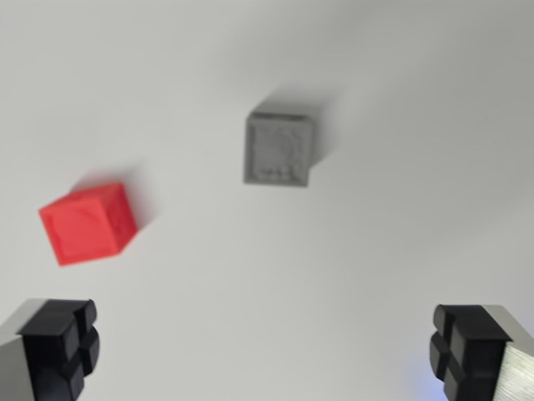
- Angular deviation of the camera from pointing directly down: 17°
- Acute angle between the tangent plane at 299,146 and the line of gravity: 86°
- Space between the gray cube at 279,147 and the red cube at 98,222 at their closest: 12.0 cm
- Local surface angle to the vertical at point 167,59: 90°
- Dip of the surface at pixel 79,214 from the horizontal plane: 1°
